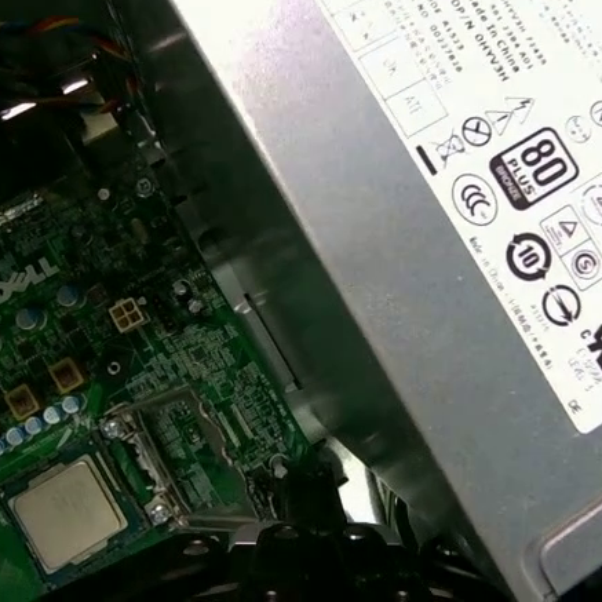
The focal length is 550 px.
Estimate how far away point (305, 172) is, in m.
0.076
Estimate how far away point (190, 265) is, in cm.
21.3
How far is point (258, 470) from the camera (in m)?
0.207
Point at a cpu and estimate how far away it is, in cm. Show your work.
Position in the image: (66, 511)
Edge pixels: (27, 538), (110, 489)
Apparent size = √((110 - 27)² + (538 - 489)²) = 96 px
Real size ≈ 3.3 cm
Distance from the camera = focal length · real size / apparent size = 550 · 3.3 / 96 = 18.9 cm
